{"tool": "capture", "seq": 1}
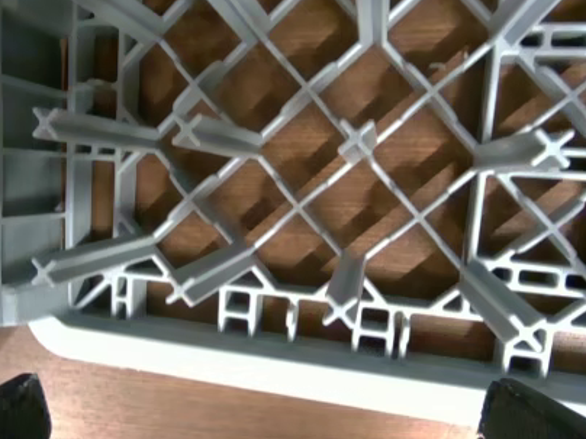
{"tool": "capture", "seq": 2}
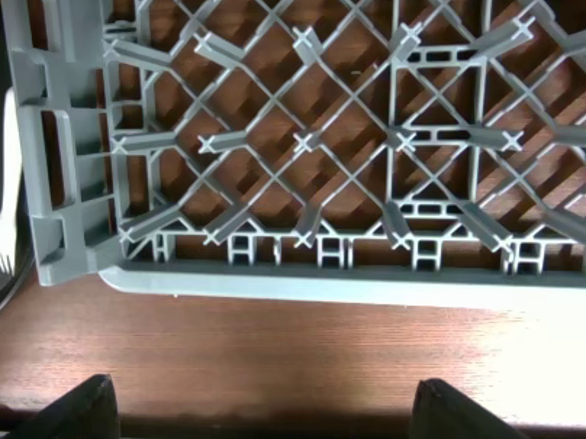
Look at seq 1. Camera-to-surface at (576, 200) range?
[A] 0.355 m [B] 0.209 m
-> B
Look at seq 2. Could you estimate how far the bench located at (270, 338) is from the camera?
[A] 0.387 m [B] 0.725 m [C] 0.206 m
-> A
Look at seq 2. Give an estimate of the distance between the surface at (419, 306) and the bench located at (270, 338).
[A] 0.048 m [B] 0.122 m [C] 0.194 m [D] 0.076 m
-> B
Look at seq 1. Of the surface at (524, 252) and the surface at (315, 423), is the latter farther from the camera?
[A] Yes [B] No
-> A
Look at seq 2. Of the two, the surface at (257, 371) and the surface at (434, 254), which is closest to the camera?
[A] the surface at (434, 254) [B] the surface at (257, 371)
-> A
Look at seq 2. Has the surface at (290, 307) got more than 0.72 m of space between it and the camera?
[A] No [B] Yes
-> A
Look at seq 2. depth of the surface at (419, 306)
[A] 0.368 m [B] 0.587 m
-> A
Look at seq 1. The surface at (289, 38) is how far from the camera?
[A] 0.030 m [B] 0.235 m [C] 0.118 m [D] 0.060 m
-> B
